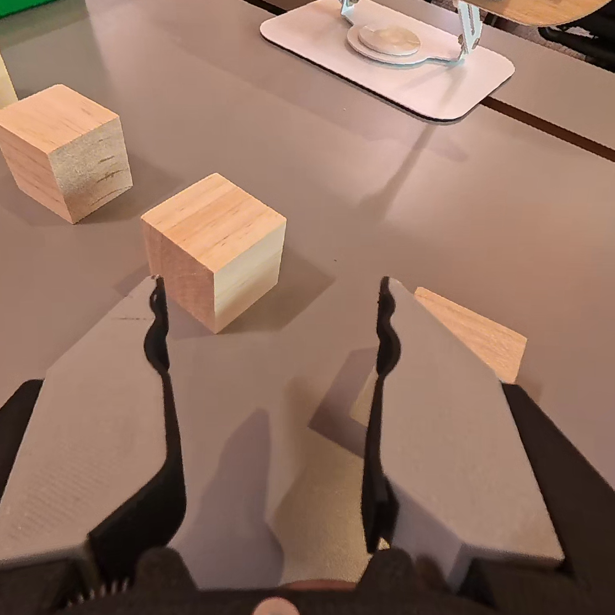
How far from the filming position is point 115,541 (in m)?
0.061

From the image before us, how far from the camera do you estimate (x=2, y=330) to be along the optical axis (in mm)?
214

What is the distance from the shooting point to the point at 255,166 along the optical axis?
325 mm

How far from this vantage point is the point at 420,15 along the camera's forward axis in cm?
53.7

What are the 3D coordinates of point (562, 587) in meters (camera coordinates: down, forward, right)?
(0.036, 0.059, 0.032)

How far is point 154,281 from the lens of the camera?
0.124 meters

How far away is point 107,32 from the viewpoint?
415 mm

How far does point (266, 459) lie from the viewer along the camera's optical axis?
0.198 meters

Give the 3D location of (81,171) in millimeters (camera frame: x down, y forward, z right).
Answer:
(-77, 250, -133)

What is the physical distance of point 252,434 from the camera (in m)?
0.204

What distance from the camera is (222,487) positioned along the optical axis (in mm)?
188
